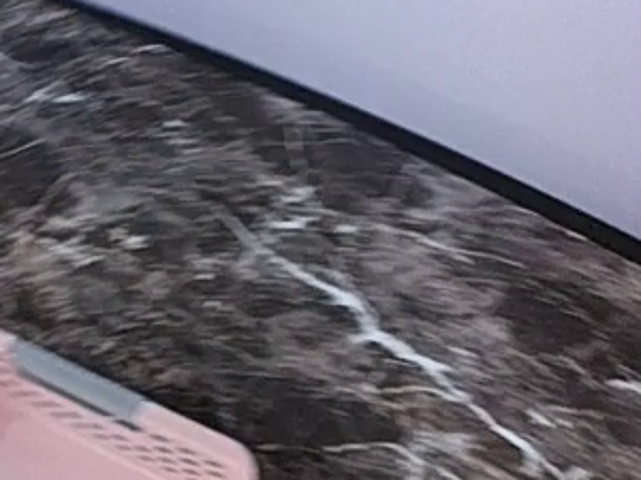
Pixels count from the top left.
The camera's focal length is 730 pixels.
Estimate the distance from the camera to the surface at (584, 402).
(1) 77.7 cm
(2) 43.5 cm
2
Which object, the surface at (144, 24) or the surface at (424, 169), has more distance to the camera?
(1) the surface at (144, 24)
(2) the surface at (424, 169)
1
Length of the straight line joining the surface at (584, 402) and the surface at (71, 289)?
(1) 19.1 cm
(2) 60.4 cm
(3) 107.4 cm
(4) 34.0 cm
4
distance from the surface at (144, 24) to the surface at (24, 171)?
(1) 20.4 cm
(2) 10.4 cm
1
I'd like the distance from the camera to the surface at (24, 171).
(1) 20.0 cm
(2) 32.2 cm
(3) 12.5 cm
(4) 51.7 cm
4
